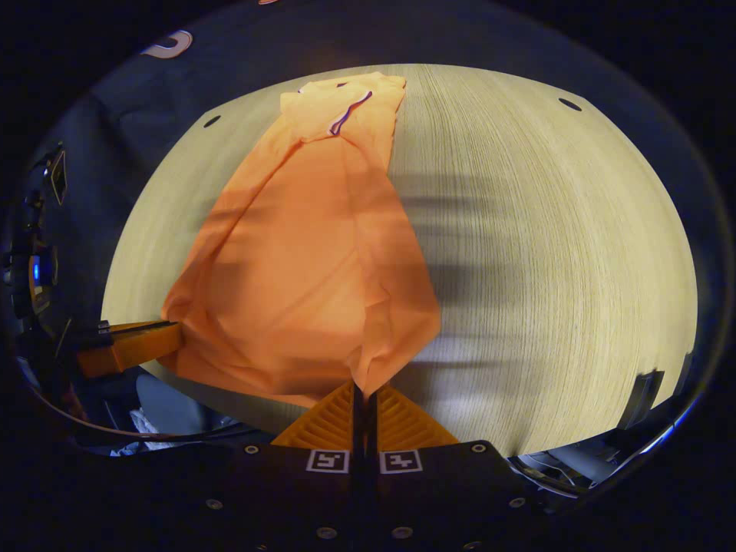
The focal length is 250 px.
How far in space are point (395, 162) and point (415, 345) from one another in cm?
20.0

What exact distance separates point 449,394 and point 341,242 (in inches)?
6.19

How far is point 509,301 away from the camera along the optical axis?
16.3 centimetres

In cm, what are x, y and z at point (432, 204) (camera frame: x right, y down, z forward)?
(5.7, -7.2, 20.4)

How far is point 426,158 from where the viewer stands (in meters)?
0.224

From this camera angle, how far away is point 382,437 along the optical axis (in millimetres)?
83

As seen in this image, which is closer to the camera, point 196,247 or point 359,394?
point 359,394

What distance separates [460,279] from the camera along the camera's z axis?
0.581 feet

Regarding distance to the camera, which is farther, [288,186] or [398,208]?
[288,186]

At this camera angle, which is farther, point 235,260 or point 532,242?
point 235,260

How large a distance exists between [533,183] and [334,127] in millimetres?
240

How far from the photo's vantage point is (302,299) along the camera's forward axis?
0.616 ft

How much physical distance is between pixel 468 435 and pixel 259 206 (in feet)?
0.991

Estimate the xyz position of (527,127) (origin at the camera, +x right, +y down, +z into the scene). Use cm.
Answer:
(21.7, -22.8, 22.0)

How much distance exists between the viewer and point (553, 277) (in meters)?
0.159

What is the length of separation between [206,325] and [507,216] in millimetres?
298

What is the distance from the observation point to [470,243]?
18.5 centimetres

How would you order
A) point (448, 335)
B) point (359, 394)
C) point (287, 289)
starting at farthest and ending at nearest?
point (287, 289)
point (448, 335)
point (359, 394)

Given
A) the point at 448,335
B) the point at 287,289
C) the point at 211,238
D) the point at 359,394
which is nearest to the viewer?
the point at 359,394

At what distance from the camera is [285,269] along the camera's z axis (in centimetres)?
20.1

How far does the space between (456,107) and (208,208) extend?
372mm

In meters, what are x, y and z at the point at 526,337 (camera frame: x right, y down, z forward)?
(0.118, 0.051, 0.151)

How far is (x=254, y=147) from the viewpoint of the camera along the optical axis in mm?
284
